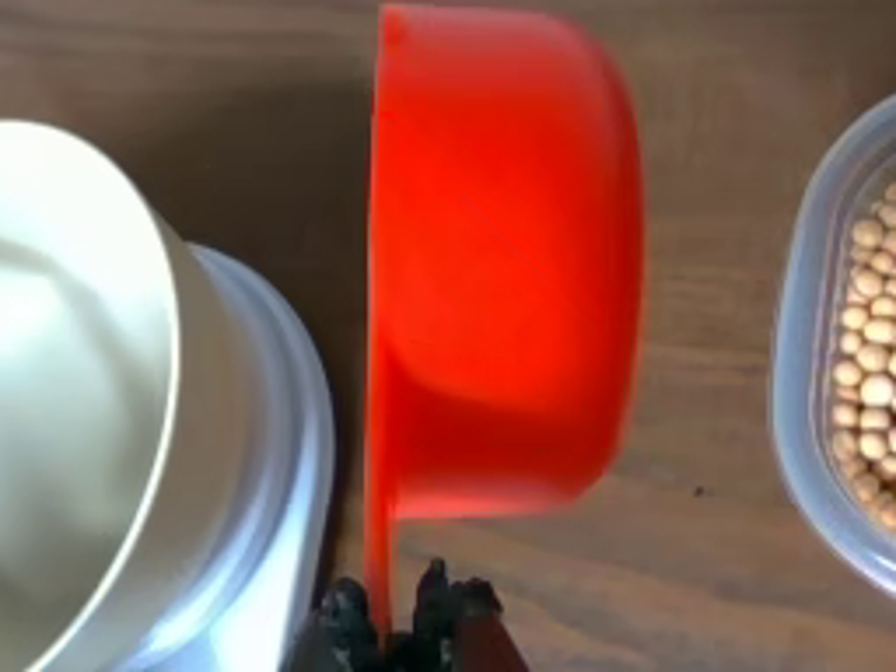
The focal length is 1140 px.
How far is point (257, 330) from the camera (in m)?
0.35
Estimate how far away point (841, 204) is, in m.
0.25
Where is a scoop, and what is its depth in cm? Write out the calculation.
Pixel: (505, 159)
Edge pixels: (501, 511), (510, 10)
Size in the image = sqrt((510 - 501)^2 + (511 - 10)^2) = 501 px
Physical size: about 4.6 cm
Depth = focal length * physical size / size in the image = 1140 * 4.6 / 501 = 10.5 cm
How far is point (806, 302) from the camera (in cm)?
24.5
